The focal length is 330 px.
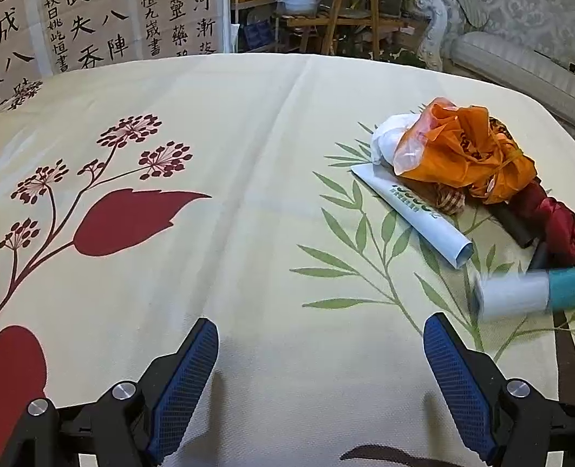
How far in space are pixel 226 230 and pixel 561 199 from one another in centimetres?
24.6

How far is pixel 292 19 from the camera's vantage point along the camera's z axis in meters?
1.079

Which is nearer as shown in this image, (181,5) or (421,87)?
(421,87)

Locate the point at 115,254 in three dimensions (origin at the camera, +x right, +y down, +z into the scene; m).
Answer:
(-0.093, 0.011, 0.161)

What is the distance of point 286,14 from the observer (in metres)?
1.095

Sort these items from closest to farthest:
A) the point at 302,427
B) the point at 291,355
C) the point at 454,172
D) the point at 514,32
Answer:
the point at 302,427, the point at 291,355, the point at 454,172, the point at 514,32

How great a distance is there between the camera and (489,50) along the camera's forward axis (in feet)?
3.888

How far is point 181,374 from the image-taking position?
0.275 ft

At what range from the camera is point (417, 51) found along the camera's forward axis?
1.465 metres

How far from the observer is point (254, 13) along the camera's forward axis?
4.124 ft

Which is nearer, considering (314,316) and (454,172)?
(314,316)

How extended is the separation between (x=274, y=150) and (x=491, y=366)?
0.609ft

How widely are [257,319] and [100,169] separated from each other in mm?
167

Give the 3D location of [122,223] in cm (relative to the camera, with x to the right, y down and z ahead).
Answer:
(-9.6, -0.6, 17.6)

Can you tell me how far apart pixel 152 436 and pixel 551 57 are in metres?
2.301

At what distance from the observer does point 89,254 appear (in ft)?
0.529

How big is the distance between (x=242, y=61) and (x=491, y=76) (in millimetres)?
1470

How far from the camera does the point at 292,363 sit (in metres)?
0.125

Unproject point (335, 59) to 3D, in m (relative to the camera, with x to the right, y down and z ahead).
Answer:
(0.053, -0.209, 0.357)

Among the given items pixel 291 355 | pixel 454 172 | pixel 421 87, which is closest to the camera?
pixel 291 355

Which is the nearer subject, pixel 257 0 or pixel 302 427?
pixel 302 427

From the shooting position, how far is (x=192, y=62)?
1.167ft

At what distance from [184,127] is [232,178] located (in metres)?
0.081
